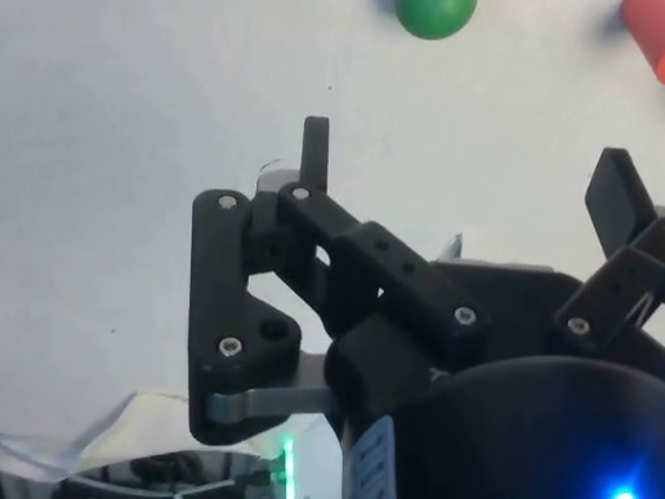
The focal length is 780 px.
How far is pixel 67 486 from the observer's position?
2.616 feet

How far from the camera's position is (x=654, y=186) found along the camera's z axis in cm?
55.8

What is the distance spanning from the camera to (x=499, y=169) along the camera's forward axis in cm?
53.8

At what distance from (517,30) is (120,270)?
0.329 metres

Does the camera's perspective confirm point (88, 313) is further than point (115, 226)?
Yes

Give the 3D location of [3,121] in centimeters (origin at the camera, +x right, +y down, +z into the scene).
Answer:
(-19.9, -7.7, 49.0)

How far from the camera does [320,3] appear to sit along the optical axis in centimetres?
44.3

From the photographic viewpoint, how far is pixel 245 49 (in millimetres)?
461

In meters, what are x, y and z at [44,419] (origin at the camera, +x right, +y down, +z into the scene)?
(-0.260, 0.154, 0.725)

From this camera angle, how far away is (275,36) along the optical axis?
45.7 cm

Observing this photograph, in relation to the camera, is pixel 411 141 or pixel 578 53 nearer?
pixel 578 53

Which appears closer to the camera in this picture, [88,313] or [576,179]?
[576,179]

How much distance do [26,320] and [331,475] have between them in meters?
0.286

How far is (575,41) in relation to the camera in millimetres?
468

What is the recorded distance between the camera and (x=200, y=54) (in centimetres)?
46.3

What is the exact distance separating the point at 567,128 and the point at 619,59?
0.181ft

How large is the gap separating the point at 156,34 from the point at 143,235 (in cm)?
16.4
